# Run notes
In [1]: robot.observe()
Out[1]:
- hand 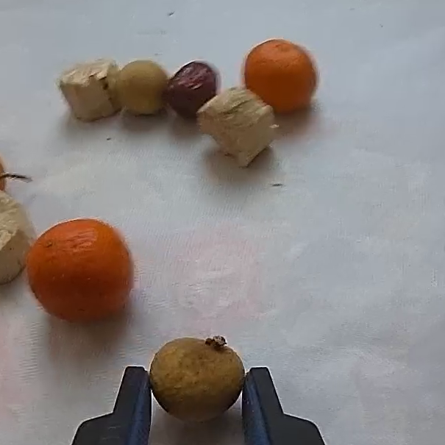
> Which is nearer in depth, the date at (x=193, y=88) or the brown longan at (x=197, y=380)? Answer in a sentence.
Comparing the date at (x=193, y=88) with the brown longan at (x=197, y=380), the nearer to the camera is the brown longan.
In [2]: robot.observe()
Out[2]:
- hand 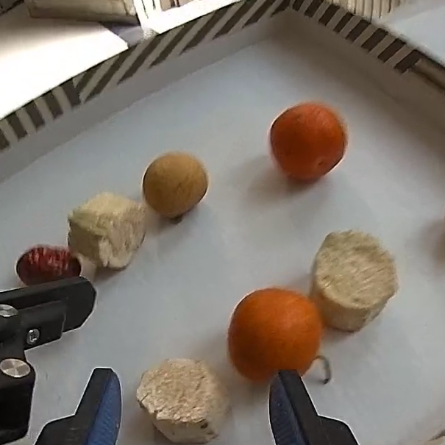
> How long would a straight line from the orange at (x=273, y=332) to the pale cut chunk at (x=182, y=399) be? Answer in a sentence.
A string stretched from the orange at (x=273, y=332) to the pale cut chunk at (x=182, y=399) would measure 3.6 centimeters.
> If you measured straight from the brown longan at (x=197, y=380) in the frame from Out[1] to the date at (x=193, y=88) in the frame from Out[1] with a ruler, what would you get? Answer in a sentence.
Measured in 3D, the distance from the brown longan at (x=197, y=380) in the frame from Out[1] to the date at (x=193, y=88) in the frame from Out[1] is 12.1 centimeters.
